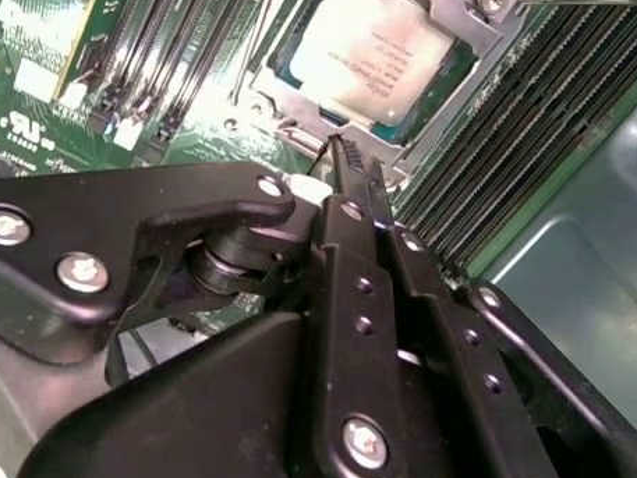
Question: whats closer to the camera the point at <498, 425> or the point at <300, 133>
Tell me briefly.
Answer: The point at <498, 425>, by the look of it.

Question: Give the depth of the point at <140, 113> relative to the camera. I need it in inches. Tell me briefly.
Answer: 7.2 inches from the camera.

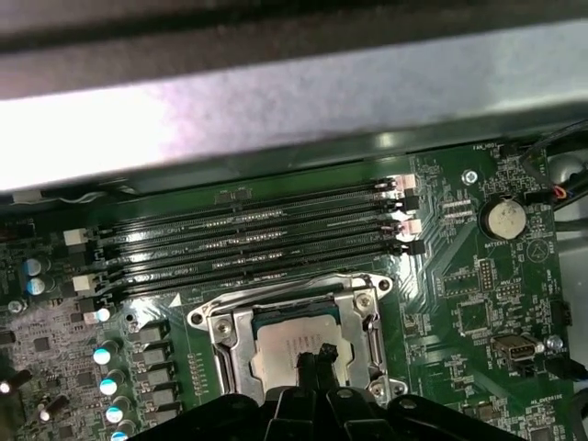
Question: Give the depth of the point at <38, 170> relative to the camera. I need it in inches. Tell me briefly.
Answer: 1.1 inches from the camera.

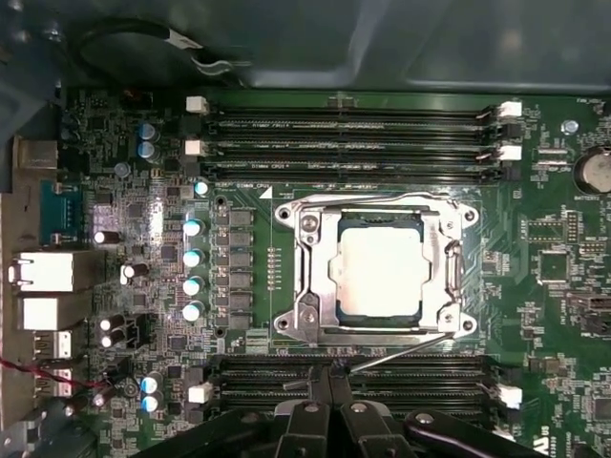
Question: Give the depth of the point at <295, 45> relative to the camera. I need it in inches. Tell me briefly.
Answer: 6.1 inches from the camera.

